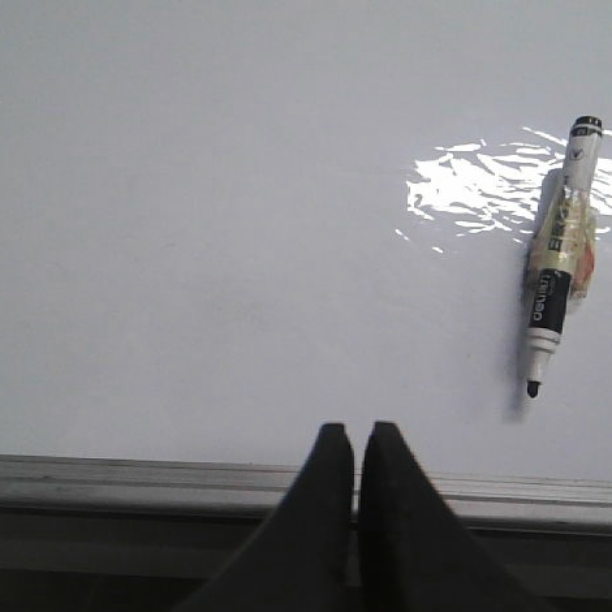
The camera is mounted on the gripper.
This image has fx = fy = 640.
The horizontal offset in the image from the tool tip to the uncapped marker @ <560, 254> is 9.3 cm to the right.
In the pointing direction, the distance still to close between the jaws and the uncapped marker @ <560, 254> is 17.7 cm.
